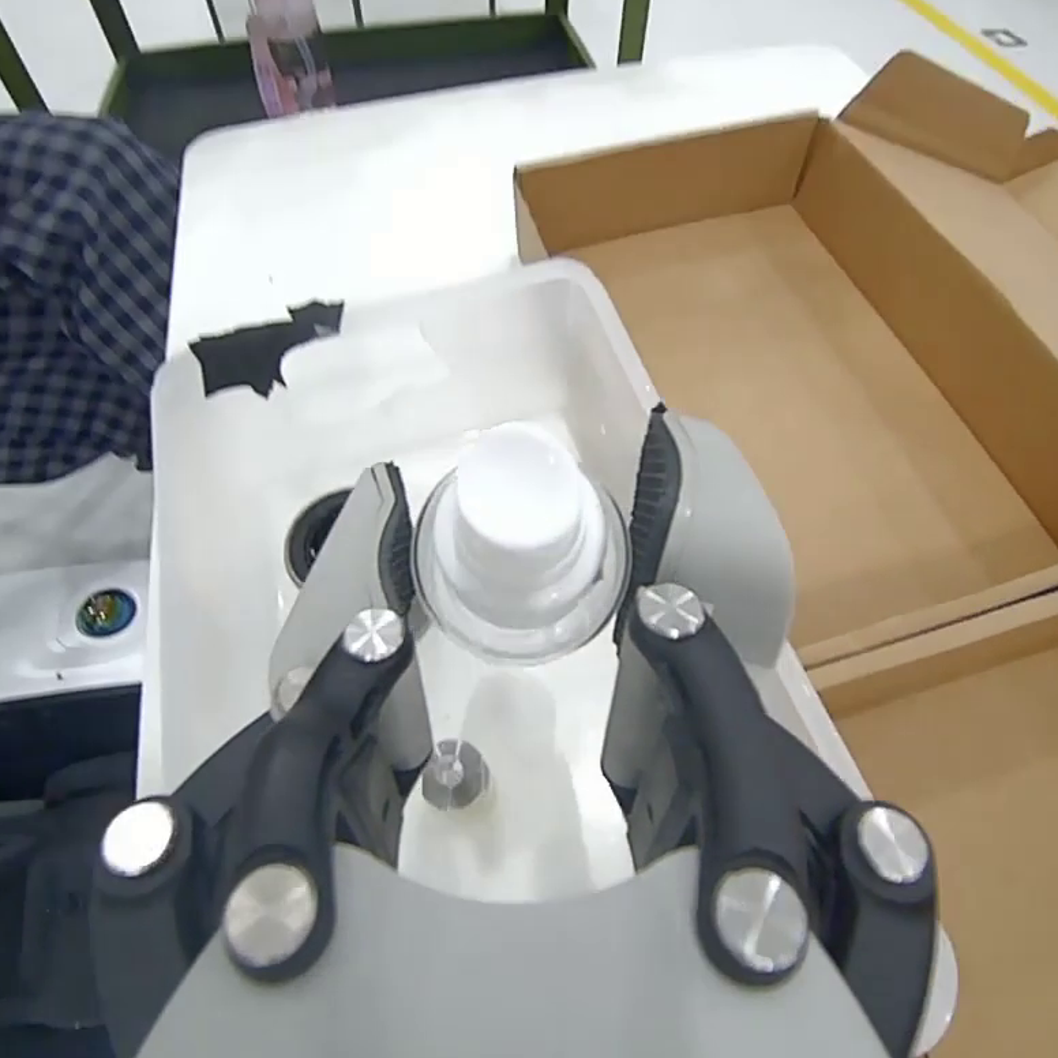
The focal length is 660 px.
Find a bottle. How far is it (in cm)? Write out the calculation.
Pixel: (285, 42)
Opposite edges: (247, 27), (317, 14)
Span in the image = √((317 - 247)² + (27 - 14)²) = 71 px
Actual span ≈ 8.6 cm
Distance = focal length · actual span / span in the image = 660 · 8.6 / 71 = 79.9 cm
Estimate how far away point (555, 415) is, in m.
0.362
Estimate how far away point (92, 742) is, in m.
0.550
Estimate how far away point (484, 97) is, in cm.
55.1
